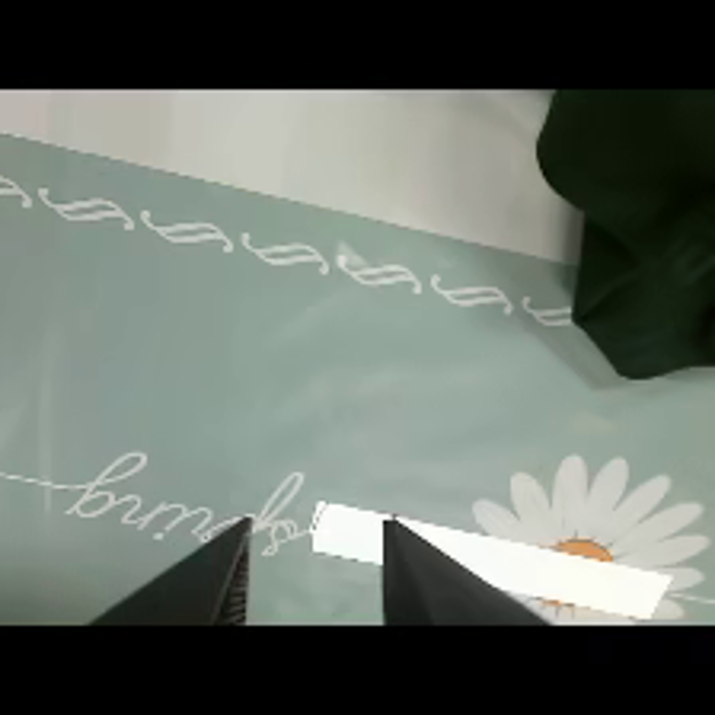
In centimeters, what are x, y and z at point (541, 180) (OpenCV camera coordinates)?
(8.3, -7.9, 26.5)

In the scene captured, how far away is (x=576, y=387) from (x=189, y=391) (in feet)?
0.514

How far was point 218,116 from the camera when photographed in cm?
25.2

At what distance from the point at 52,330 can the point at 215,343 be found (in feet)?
0.204

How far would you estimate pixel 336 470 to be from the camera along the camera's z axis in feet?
1.022

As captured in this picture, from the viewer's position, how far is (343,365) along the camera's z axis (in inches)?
11.45

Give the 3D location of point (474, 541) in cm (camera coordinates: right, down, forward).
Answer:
(7.3, 6.4, 32.8)

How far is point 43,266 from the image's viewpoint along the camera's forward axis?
0.886 ft

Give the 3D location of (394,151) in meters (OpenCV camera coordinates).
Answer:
(0.030, -0.087, 0.259)

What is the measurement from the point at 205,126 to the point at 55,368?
11.0 centimetres

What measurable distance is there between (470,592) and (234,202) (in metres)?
0.170

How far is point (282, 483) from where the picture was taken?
0.313 meters

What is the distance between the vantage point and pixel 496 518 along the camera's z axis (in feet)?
1.059

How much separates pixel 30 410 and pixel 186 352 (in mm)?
69

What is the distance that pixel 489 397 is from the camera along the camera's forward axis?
299 millimetres

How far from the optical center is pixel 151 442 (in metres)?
0.302

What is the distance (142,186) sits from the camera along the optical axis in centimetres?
25.9

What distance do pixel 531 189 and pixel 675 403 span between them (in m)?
0.110
